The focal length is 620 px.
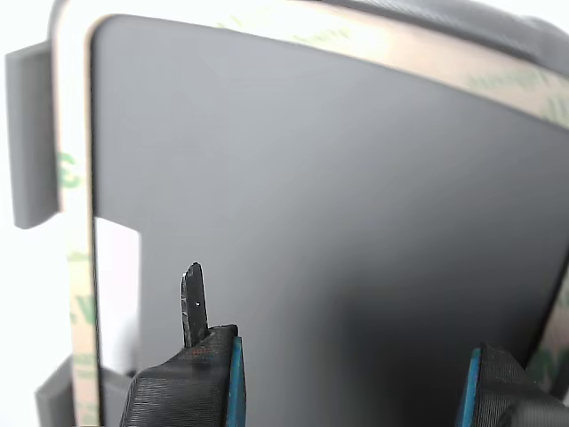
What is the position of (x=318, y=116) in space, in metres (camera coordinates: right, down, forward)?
(0.006, -0.029, 0.160)

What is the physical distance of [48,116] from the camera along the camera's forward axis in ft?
0.56

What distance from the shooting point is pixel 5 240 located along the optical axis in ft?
0.81

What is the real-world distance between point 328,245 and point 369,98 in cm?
4.7

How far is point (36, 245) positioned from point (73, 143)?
0.08 metres

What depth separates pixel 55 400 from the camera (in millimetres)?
209

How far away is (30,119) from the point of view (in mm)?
164

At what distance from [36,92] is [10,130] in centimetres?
1.4

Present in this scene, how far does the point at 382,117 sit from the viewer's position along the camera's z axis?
0.15 m

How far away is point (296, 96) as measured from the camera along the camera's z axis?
0.519ft

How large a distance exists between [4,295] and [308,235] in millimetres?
173

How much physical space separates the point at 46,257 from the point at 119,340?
0.06 metres

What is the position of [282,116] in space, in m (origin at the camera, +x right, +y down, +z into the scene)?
(-0.003, -0.030, 0.162)

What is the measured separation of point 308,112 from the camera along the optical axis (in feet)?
0.52

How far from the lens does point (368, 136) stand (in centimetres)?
15.9

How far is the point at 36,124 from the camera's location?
0.17m

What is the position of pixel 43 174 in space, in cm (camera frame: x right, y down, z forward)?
(-7.9, -1.7, 17.7)
